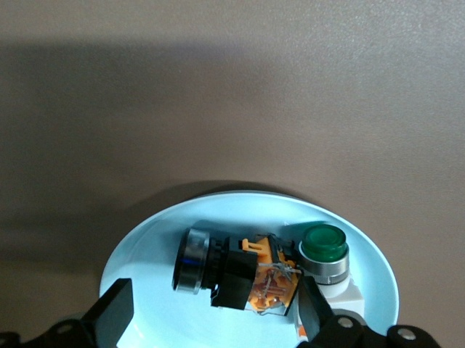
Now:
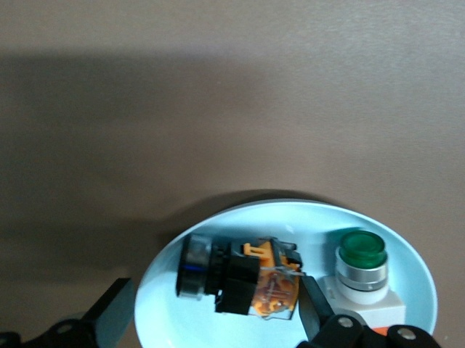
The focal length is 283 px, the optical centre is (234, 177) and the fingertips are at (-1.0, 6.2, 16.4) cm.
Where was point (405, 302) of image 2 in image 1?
[365, 296]
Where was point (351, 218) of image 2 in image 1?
[314, 212]
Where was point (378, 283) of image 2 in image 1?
[338, 277]
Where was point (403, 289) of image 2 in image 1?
[363, 282]
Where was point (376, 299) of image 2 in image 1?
[337, 293]
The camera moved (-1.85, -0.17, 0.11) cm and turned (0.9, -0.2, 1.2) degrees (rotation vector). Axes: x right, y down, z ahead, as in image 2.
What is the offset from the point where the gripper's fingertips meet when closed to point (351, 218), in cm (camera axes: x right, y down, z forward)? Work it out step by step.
In image 1: (314, 212)
Lens distortion: small
With the camera's turn undone = (314, 212) rotated by (-0.9, 0.2, -1.2) degrees = (316, 215)
Disparity in x = 316 - 351 = -35 px
Pixels from centre = 316 - 234 = 82 px
Depth = (focal length · move right - pixels from centre · move ahead) / disparity = (283 · (-1.85) - 82 · 0.11) / (-35) = (-523.55 - 9.02) / (-35) = -532.57 / (-35) = 15.2 cm
Right of the camera = (x - centre x) · depth / focal length = (351 - 234) · 15.2 / 283 = 6.3 cm
Down from the camera = (y - centre y) · depth / focal length = (218 - 177) · 15.2 / 283 = 2.2 cm
Offset = (right, down, depth) - fingertips = (6.3, 2.2, 15.2) - (-1.0, 6.2, 16.4) = (7.3, -4.0, -1.2) cm
Would the fingertips close on that exact spot? no
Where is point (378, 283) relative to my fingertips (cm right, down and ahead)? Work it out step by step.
In image 1: (338, 277)
Lens distortion: small
With the camera's turn undone = (338, 277) rotated by (-0.9, 0.2, -1.2) degrees = (342, 280)
Disparity in x = 342 - 378 = -36 px
Pixels from centre = 342 - 234 = 108 px
Depth = (focal length · move right - pixels from centre · move ahead) / disparity = (283 · (-1.85) - 108 · 0.11) / (-36) = (-523.55 - 11.88) / (-36) = -535.43 / (-36) = 14.9 cm
Right of the camera = (x - centre x) · depth / focal length = (378 - 234) · 14.9 / 283 = 7.6 cm
Down from the camera = (y - centre y) · depth / focal length = (283 - 177) · 14.9 / 283 = 5.6 cm
Offset = (right, down, depth) - fingertips = (7.6, 5.6, 14.9) - (-1.0, 6.2, 16.4) = (8.6, -0.6, -1.5) cm
Would the fingertips close on that exact spot? no
